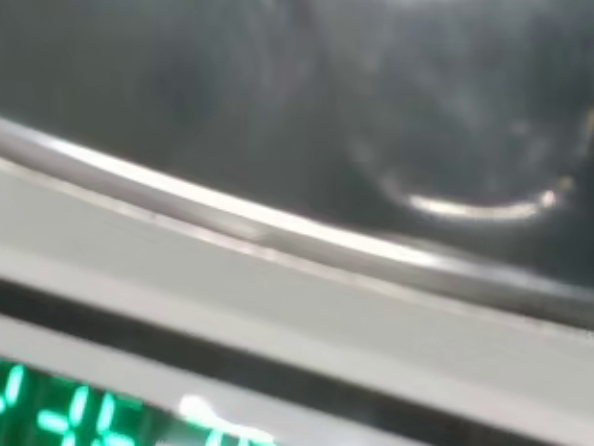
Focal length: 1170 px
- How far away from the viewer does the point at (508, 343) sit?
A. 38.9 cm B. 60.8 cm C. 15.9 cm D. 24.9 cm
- C. 15.9 cm
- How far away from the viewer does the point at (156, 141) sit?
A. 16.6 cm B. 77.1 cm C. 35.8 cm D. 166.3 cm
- A. 16.6 cm
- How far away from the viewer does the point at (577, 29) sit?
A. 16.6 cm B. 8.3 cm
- A. 16.6 cm
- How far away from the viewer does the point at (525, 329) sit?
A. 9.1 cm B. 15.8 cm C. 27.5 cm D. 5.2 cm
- B. 15.8 cm
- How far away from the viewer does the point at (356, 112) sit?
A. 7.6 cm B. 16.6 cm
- B. 16.6 cm
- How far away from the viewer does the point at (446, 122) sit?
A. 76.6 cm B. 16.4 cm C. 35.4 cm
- B. 16.4 cm
